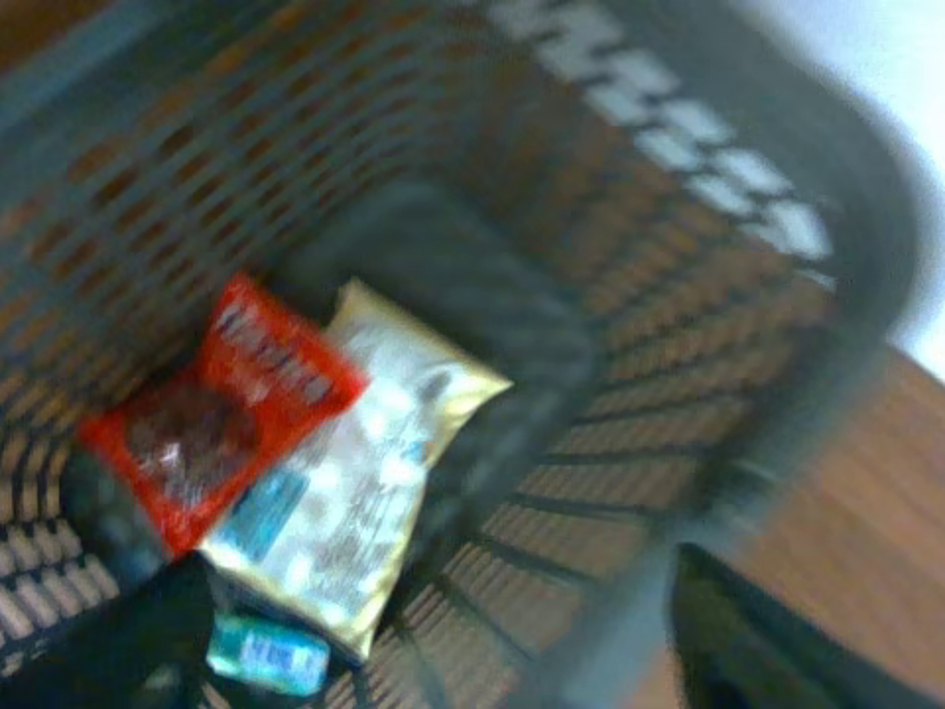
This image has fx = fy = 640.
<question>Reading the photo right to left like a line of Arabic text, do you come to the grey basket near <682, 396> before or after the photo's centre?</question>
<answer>before</answer>
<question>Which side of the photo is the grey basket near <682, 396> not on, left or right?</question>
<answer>left</answer>
